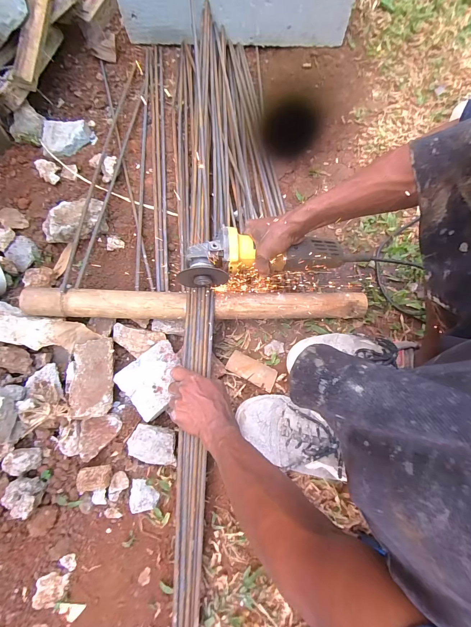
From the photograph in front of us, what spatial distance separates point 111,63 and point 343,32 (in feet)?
2.02

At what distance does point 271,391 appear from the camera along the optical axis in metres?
0.50

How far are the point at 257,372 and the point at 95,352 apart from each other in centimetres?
29.1

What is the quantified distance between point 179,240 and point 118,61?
23.34 inches

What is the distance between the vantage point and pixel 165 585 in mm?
420

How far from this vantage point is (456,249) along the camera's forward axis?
0.773ft

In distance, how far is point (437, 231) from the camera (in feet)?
0.77

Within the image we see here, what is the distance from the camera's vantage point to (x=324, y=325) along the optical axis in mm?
540

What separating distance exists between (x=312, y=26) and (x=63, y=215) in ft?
2.56

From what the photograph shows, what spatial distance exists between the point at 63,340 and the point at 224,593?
476mm

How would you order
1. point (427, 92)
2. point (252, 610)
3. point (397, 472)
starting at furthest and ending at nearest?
point (427, 92)
point (252, 610)
point (397, 472)

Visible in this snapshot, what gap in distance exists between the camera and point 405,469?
0.10 metres

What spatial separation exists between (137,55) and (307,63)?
46.4cm

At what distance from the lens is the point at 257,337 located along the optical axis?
54.6 centimetres

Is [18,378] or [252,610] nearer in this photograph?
[252,610]

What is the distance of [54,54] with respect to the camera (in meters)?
0.73

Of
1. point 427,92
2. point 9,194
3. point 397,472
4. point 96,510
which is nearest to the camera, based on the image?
point 397,472

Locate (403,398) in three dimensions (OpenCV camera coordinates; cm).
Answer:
(5.7, 2.9, 9.6)

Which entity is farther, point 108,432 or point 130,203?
point 130,203

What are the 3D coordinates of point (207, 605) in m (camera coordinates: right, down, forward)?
(-0.040, 0.423, 0.409)

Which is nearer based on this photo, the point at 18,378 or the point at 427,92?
the point at 18,378

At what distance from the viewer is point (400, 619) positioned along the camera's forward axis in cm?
13.0

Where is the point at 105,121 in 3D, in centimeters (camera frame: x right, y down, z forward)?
(-32.6, -48.2, 71.1)
